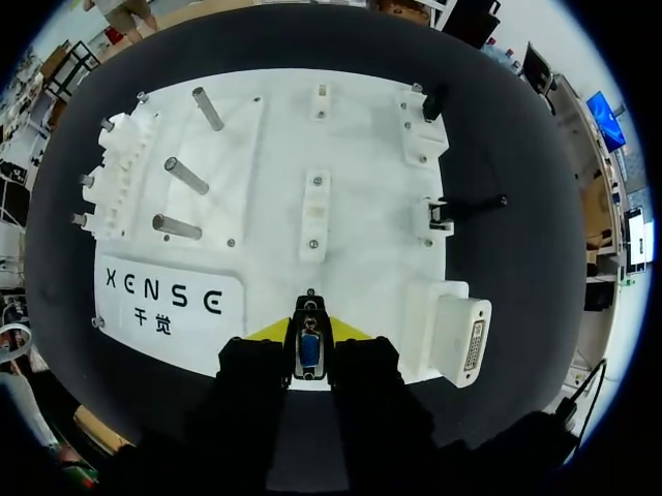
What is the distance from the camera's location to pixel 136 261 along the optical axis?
0.408ft

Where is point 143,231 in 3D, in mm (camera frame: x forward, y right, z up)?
(128, -135, 7)

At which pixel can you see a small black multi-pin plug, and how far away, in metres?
(308, 339), 0.084 metres

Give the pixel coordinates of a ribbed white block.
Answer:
(115,171)

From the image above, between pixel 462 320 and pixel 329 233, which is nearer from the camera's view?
pixel 462 320

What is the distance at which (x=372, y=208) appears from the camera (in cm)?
14.0

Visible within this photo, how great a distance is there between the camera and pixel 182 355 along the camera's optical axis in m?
0.120

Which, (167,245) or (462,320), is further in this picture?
(167,245)

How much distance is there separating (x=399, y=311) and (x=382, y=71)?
22.0cm

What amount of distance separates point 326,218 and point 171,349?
0.486ft

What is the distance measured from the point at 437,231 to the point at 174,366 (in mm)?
215

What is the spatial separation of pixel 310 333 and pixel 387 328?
0.227ft

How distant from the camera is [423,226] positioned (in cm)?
12.8

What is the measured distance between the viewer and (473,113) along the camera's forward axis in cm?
16.6

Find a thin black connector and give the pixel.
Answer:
[465, 207]

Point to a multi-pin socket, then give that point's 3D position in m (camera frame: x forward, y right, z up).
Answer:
(460, 335), at (0.081, 0.067, -0.044)

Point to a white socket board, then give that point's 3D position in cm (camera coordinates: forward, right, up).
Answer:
[270,217], at (13.6, -3.1, 1.5)

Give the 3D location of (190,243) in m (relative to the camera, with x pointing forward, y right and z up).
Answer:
(0.126, -0.084, -0.001)

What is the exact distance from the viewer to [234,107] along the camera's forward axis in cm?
13.7

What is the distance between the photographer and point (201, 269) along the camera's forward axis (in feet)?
0.425

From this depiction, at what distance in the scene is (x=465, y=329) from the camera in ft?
0.256

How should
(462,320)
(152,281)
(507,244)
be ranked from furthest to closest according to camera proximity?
1. (507,244)
2. (152,281)
3. (462,320)
